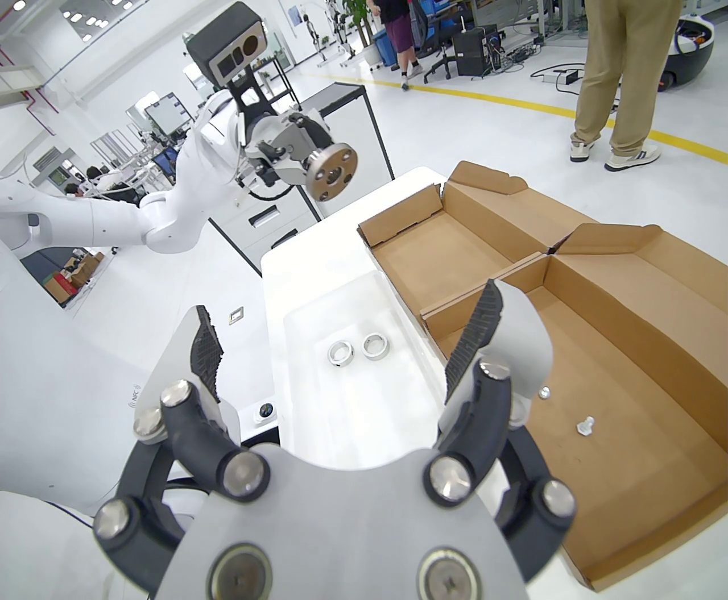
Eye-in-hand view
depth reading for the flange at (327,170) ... 23 centimetres.
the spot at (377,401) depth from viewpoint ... 43 centimetres.
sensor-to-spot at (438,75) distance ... 343 centimetres.
